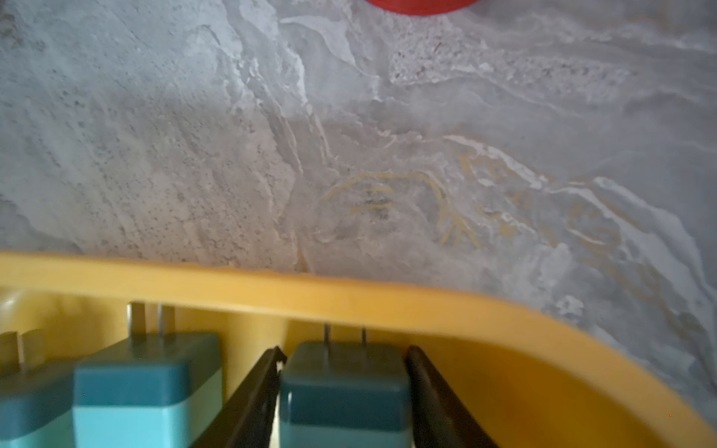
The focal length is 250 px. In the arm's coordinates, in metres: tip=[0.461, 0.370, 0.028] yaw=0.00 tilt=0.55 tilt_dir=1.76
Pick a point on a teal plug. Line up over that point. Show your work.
Teal plug: at (345, 387)
Spot straight below the gripper: (348, 364)
Gap right in the image ≈ 0.002 m
Gap up in the image ≈ 0.004 m
Image right, in the arm's axes = (cos(yaw), sin(yaw)) = (cos(0.00), sin(0.00)) = (1.000, 0.000)
Image up, in the arm's axes = (-sin(yaw), cos(yaw)) = (0.000, 1.000)
Move = gap right × image right + gap up × image up = 0.002 × (1.000, 0.000) + 0.004 × (0.000, 1.000) = (0.002, 0.004) m
Target = tip + move = (0.461, 0.370) + (0.002, 0.004) = (0.463, 0.374) m
Distance to move = √(0.002² + 0.004²) = 0.004 m
Lined up to begin with (within 0.02 m)? 0.004 < 0.02, so yes
